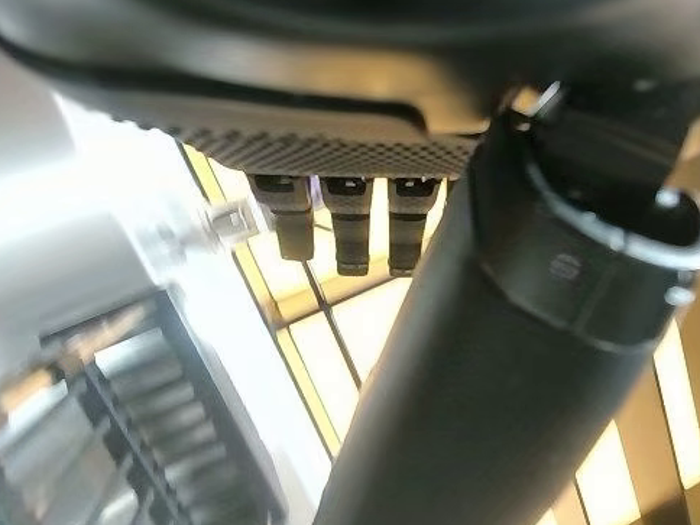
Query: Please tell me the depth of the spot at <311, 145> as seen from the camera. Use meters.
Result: 0.076 meters
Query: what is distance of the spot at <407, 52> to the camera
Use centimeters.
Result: 4.7 centimeters
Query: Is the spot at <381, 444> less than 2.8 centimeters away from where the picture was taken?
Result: no
